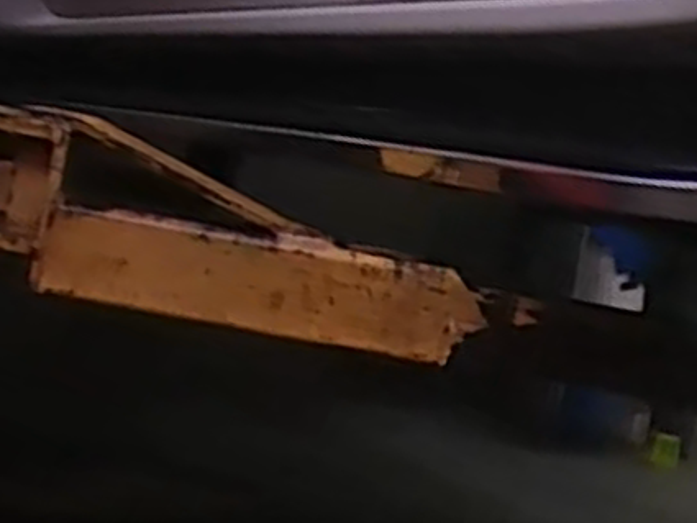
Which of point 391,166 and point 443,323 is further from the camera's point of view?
point 391,166

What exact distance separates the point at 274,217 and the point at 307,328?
118mm

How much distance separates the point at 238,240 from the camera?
3.764 feet

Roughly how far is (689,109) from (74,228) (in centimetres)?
60.4

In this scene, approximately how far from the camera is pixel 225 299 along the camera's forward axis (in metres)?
1.158

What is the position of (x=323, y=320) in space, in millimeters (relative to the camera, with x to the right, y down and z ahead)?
(-25, 59, 1154)

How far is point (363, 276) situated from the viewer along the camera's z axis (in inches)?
45.70

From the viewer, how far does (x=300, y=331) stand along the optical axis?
1.170 metres

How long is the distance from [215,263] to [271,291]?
0.212 ft

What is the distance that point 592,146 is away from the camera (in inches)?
47.53

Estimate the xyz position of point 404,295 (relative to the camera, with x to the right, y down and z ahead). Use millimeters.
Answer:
(55, 34, 1141)

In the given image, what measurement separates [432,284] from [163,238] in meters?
0.268

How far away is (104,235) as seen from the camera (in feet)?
3.700

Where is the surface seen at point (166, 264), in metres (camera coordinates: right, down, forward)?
(-0.182, 0.003, 1.146)

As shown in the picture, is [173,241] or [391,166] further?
[391,166]

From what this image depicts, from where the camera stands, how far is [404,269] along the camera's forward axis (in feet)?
3.762

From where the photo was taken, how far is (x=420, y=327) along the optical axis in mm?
1137

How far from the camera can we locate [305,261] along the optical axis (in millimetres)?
1136

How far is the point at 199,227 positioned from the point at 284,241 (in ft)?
0.281

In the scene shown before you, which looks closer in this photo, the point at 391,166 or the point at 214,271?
the point at 214,271

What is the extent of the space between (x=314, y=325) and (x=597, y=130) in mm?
360
